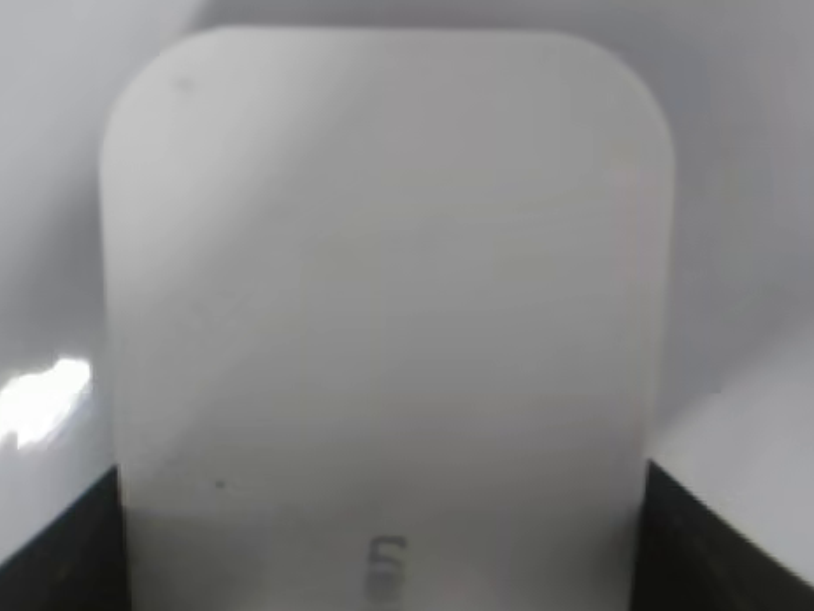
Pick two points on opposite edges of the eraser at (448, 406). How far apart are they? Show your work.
True size: about 6.2 cm
Endpoints: (113, 406), (651, 406)
Size in the image = 651 - 113 = 538 px
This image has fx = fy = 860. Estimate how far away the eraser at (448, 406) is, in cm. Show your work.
Distance from the camera = focal length * true size / size in the image = 860 * 6.2 / 538 = 9.9 cm
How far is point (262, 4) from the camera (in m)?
0.13
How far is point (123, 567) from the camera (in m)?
0.10
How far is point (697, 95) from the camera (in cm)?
13.9
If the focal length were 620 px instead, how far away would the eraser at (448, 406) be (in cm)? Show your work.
Distance from the camera = focal length * true size / size in the image = 620 * 6.2 / 538 = 7.1 cm
